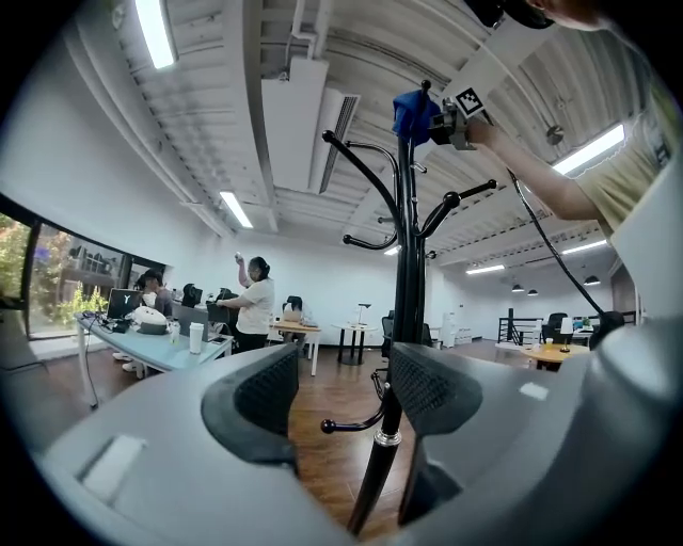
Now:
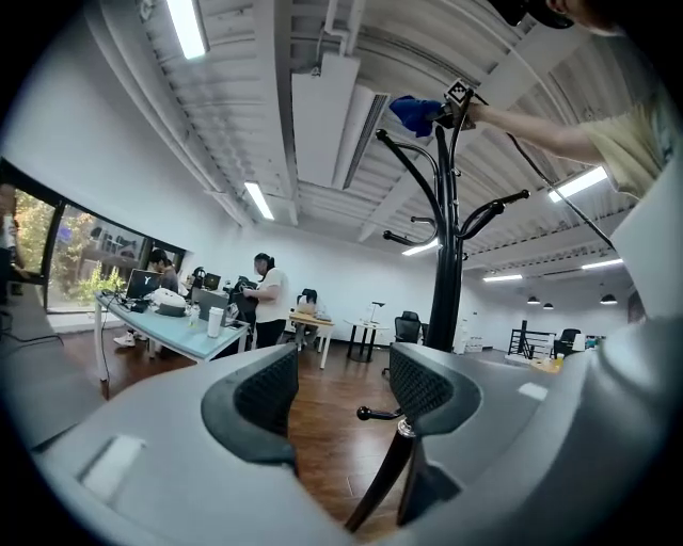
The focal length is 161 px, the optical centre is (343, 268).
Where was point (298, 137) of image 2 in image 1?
[271, 143]
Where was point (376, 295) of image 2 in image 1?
[361, 297]
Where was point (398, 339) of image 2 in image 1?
[387, 339]
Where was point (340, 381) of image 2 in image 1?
[333, 386]
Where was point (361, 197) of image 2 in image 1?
[339, 200]
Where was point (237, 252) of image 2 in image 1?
[217, 263]
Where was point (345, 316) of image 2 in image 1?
[332, 320]
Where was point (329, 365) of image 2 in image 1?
[320, 371]
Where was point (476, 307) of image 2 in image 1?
[462, 300]
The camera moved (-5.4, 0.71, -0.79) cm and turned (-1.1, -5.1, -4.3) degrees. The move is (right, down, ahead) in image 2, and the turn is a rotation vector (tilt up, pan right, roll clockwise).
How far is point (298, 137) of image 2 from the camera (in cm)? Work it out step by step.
Match in image 1: (271, 143)
Lens distortion: too large to triangulate
Depth by eye ≈ 136.8 cm
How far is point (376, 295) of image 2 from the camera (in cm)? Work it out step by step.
Match in image 1: (361, 297)
Lens distortion: small
Corrected for the turn = (361, 297) rotated by (1.1, 5.1, 4.3) degrees = (373, 296)
Shift in x = 373 - 376 = -3 px, too small to triangulate
Depth by eye ≈ 385.4 cm
